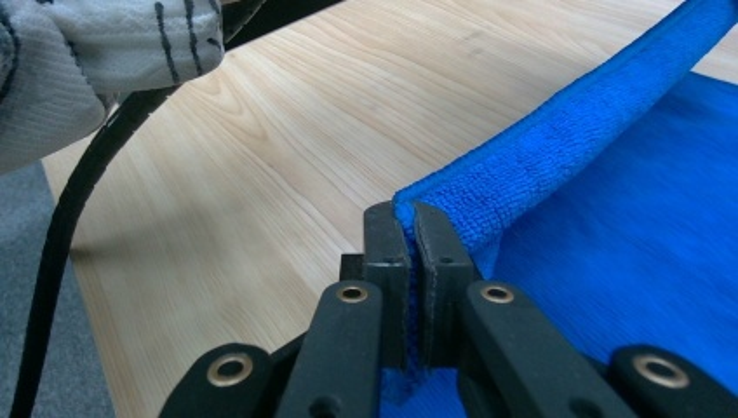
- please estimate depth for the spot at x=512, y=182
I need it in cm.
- ~11.7 centimeters.
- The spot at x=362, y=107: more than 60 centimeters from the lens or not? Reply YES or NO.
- NO.
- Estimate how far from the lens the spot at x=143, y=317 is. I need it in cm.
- ~17.5 centimeters.
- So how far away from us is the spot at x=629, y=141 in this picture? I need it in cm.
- ~21.0 centimeters.
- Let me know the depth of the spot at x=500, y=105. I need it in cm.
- ~24.6 centimeters.
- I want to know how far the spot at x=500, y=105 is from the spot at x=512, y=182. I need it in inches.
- ~5.8 inches.
